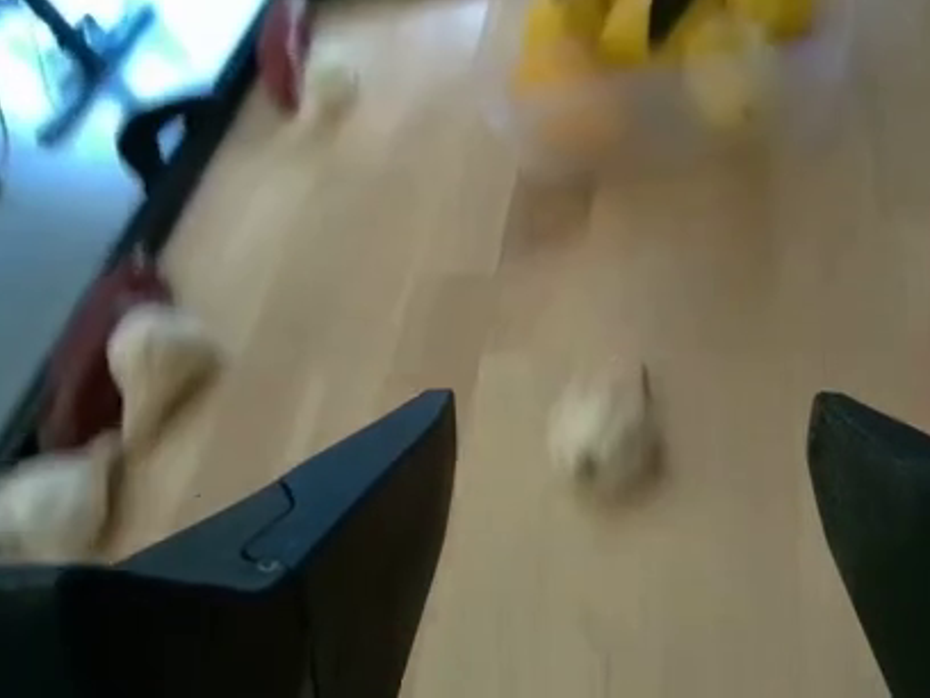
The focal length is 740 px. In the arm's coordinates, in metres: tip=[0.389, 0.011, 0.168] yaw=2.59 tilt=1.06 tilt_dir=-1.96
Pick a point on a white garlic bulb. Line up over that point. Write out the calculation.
White garlic bulb: at (162, 352)
Spot straight below the gripper: (752, 682)
Error right in the picture ≈ -0.265 m
Error up in the picture ≈ 0.155 m
Picture right, in the arm's axes = (cos(yaw), sin(yaw)) = (cos(2.59), sin(2.59)) = (-0.852, 0.524)
Picture up, in the arm's axes = (-sin(yaw), cos(yaw)) = (-0.524, -0.852)
Move = error right * picture right + error up * picture up = -0.265 * (-0.852, 0.524) + 0.155 * (-0.524, -0.852) = (0.145, -0.271) m
Target = tip + move = (0.389, 0.011) + (0.145, -0.271) = (0.534, -0.260) m
Distance to move = sqrt(0.145^2 + (-0.271)^2) = 0.307 m
Lined up before moving (within 0.02 m)? 0.307 >= 0.02, so no
